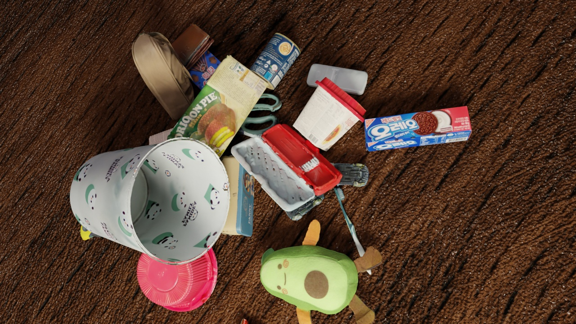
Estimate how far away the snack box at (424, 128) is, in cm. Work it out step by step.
Endpoints: (365, 136), (470, 123)
True span ~ 21.9 cm
Span in pixels = sqrt((470 - 365)**2 + (136 - 123)**2) = 106 px
Focal length ~ 410 px
Depth = focal length * true span / span in pixels = 410 * 21.9 / 106 = 84.7 cm
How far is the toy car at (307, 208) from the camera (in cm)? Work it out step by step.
Endpoints: (287, 215), (324, 196)
True span ~ 8.9 cm
Span in pixels = sqrt((324 - 287)**2 + (215 - 196)**2) = 42 px
Depth = focal length * true span / span in pixels = 410 * 8.9 / 42 = 86.9 cm
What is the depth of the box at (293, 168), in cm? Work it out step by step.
Endpoints: (250, 137), (309, 201)
True span ~ 18.0 cm
Span in pixels = sqrt((309 - 250)**2 + (201 - 137)**2) = 87 px
Depth = focal length * true span / span in pixels = 410 * 18.0 / 87 = 84.8 cm
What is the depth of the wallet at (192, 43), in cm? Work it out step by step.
Endpoints: (181, 61), (208, 34)
True span ~ 9.9 cm
Span in pixels = sqrt((208 - 181)**2 + (61 - 34)**2) = 38 px
Depth = focal length * true span / span in pixels = 410 * 9.9 / 38 = 106.8 cm
